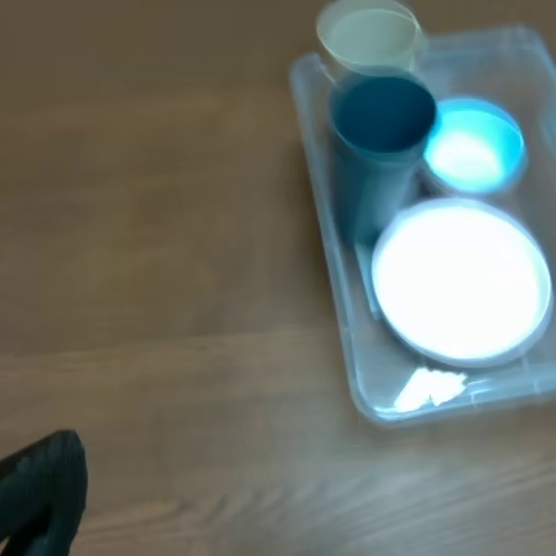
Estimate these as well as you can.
For the fingers to line up with the separate blue cup @ <382, 105>, the hand should shift 4.0 cm to the right.
As shown by the wrist cam, the gripper reaches the separate blue cup @ <382, 105> in aim by moving up.
In the gripper's forward direction, the gap from the tips to the separate blue cup @ <382, 105> measures 40.0 cm.
